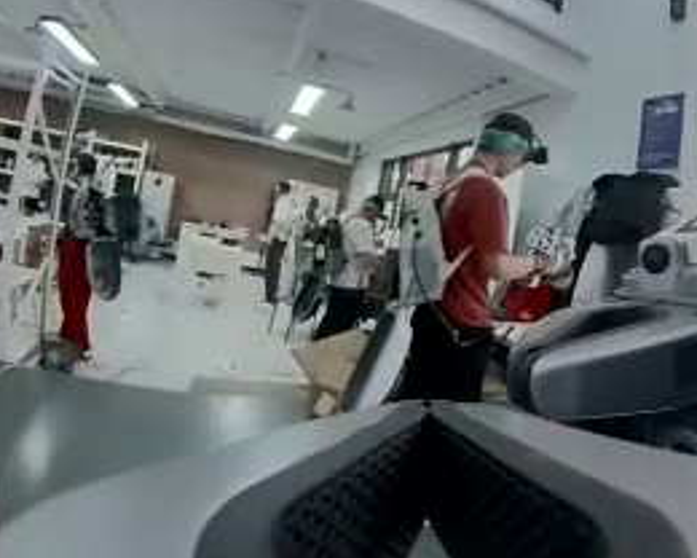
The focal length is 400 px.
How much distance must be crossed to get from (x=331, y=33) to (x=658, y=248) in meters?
3.537

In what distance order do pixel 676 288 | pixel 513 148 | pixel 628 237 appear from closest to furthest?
pixel 676 288
pixel 513 148
pixel 628 237

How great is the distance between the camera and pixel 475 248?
4.494ft

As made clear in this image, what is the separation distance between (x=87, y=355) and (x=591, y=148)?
4.041 meters

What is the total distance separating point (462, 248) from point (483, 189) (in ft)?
0.731

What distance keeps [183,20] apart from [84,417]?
10.571 ft

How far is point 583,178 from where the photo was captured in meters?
2.379

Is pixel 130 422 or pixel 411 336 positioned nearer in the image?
pixel 411 336

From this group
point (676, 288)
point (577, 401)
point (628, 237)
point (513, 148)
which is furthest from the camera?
point (628, 237)

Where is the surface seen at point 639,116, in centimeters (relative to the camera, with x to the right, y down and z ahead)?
(174.8, -93.8, 192.4)

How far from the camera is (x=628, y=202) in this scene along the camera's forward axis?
1.686 meters

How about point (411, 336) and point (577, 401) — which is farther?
point (411, 336)

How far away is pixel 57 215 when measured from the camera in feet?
8.206

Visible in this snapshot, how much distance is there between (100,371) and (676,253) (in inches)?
134.94

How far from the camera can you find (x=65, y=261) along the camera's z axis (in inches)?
109.47

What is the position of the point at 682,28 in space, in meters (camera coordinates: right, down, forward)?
(1.919, -1.407, 1.569)

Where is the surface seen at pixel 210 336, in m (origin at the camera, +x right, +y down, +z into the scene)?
(-1.373, 0.590, 4.111)

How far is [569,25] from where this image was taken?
2236 mm

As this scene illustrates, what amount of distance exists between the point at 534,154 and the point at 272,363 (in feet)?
9.595

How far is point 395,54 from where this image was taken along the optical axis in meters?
3.207

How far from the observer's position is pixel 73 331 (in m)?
2.902

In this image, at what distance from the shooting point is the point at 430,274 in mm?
1392

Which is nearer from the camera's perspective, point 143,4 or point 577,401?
point 577,401
